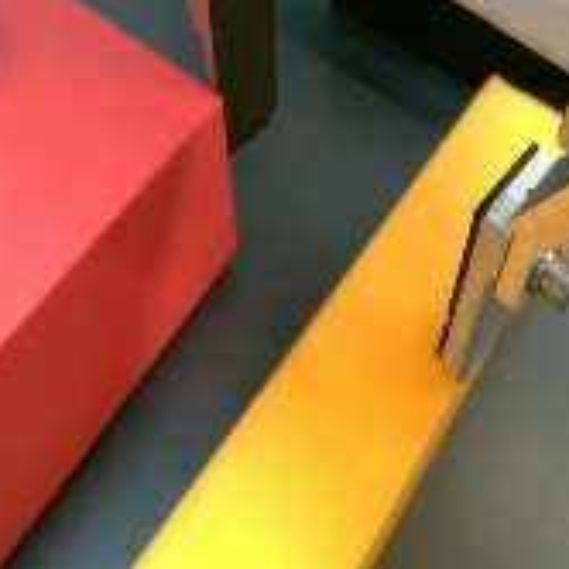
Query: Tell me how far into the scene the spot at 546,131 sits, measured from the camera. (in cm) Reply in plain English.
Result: Looking through the camera, the spot at 546,131 is about 17.1 cm away.
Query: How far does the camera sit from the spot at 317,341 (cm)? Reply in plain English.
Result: The depth of the spot at 317,341 is 13.6 cm.
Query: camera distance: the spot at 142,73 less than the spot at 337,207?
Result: Yes.
